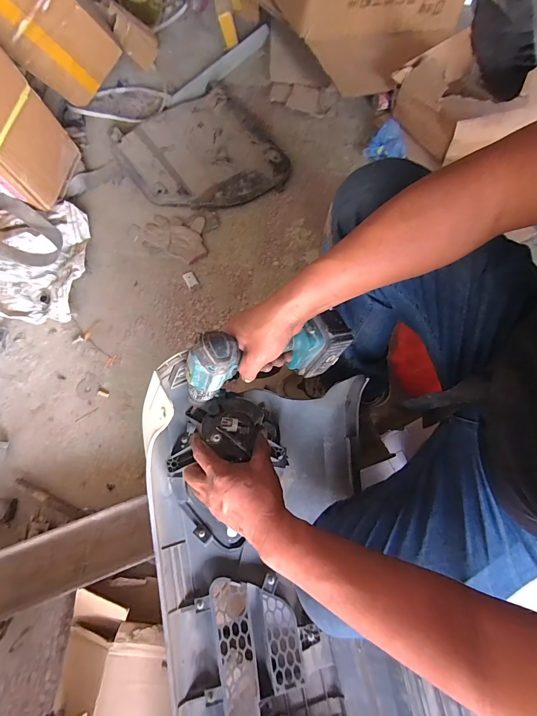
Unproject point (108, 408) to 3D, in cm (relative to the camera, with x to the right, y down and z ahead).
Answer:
(-40.4, 12.9, 80.2)

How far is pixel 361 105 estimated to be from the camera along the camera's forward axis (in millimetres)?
1093

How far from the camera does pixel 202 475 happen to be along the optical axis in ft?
1.448

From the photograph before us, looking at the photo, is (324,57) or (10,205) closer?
(10,205)

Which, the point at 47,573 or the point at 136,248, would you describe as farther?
the point at 136,248

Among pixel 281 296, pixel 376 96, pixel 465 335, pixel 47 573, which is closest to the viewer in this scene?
pixel 281 296

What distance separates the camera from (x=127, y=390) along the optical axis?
815mm

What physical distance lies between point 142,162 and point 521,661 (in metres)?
1.307

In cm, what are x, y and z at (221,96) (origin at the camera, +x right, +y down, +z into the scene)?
(-16.3, -90.4, 109.3)

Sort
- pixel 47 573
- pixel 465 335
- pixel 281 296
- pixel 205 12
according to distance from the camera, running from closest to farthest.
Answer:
pixel 281 296 < pixel 465 335 < pixel 47 573 < pixel 205 12

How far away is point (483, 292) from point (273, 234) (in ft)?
2.210

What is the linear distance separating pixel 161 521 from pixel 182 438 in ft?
0.564

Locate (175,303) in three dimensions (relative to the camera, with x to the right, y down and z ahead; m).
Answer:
(-0.262, -0.155, 0.895)

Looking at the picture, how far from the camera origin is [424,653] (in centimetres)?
28.9

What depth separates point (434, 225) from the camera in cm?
32.2

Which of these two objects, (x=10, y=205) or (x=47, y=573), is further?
(x=10, y=205)

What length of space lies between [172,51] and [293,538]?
1.708 meters

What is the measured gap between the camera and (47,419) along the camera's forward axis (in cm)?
78.8

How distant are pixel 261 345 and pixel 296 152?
953 mm

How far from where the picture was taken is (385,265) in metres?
0.357

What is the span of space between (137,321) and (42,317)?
0.249 metres

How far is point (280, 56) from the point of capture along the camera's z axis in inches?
45.43

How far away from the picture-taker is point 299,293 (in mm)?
378
